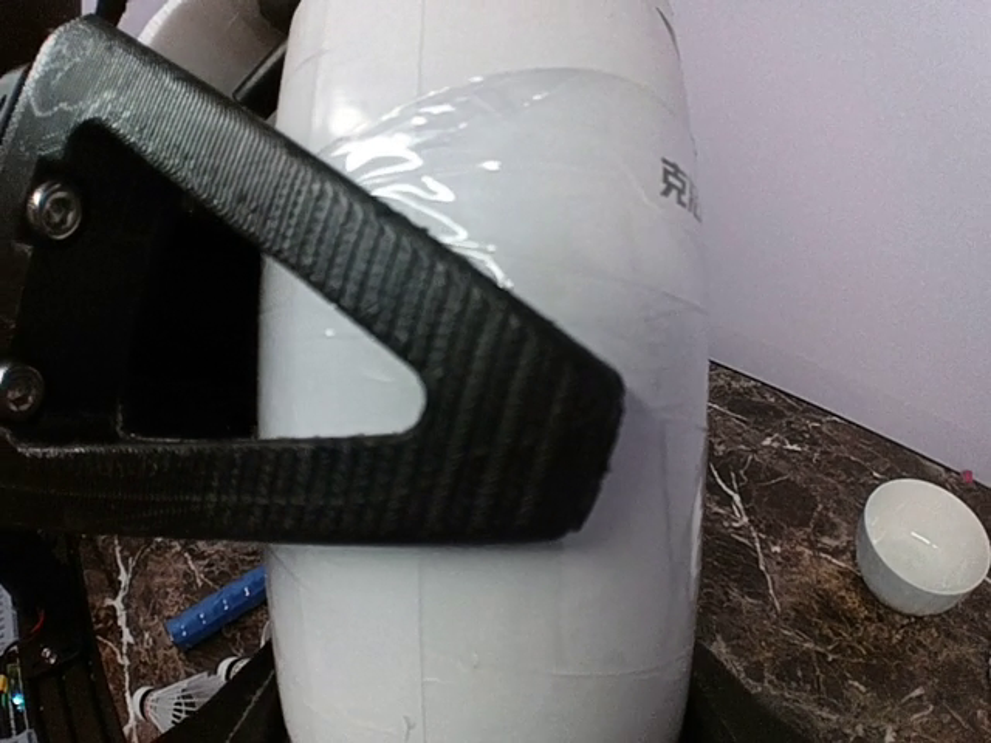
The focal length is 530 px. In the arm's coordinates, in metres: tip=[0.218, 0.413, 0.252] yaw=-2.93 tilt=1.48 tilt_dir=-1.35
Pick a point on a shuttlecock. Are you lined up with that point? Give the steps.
Shuttlecock: at (171, 698)
Going straight down, the gripper lands at: (483, 642)
Error right in the picture ~ -0.044 m
Error up in the picture ~ -0.028 m
Picture right, in the arm's axes = (cos(yaw), sin(yaw)) = (cos(-2.93), sin(-2.93)) = (-0.978, -0.210)
Picture up, in the arm's axes = (-sin(yaw), cos(yaw)) = (0.210, -0.978)
Move = error right * picture right + error up * picture up = -0.044 * (-0.978, -0.210) + (-0.028) * (0.210, -0.978) = (0.037, 0.037) m
Target = tip + move = (0.218, 0.413) + (0.037, 0.037) = (0.255, 0.450) m
Distance to move = sqrt(0.037**2 + 0.037**2) = 0.052 m
Lined up (within 0.02 m)? 0.052 >= 0.02, so no
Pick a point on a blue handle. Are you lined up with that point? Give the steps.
Blue handle: at (217, 606)
Going straight down, the gripper lands at: (483, 642)
Error right in the picture ~ -0.211 m
Error up in the picture ~ 0.146 m
Picture right, in the arm's axes = (cos(yaw), sin(yaw)) = (cos(-2.93), sin(-2.93)) = (-0.978, -0.210)
Picture up, in the arm's axes = (-sin(yaw), cos(yaw)) = (0.210, -0.978)
Move = error right * picture right + error up * picture up = -0.211 * (-0.978, -0.210) + 0.146 * (0.210, -0.978) = (0.237, -0.098) m
Target = tip + move = (0.218, 0.413) + (0.237, -0.098) = (0.455, 0.315) m
Distance to move = sqrt(0.237**2 + (-0.098)**2) = 0.256 m
Lined up (within 0.02 m)? 0.256 >= 0.02, so no
